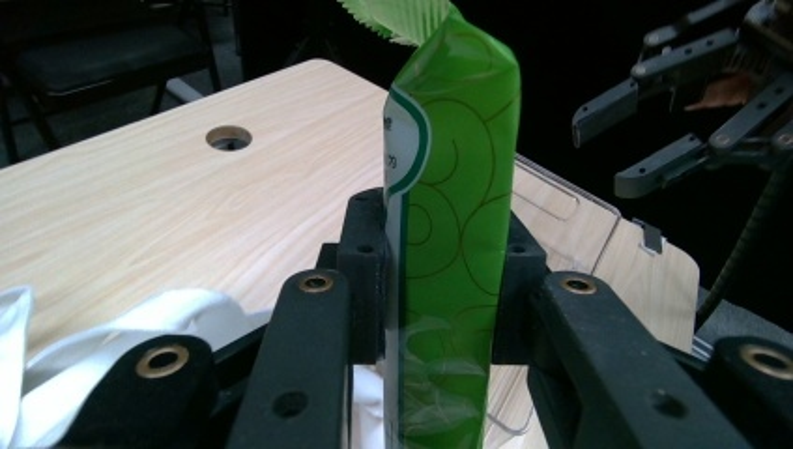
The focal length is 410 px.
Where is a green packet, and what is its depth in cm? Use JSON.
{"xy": [453, 103], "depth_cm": 7.0}
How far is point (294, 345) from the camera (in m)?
0.060
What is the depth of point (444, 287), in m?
0.081
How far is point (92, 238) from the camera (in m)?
0.335
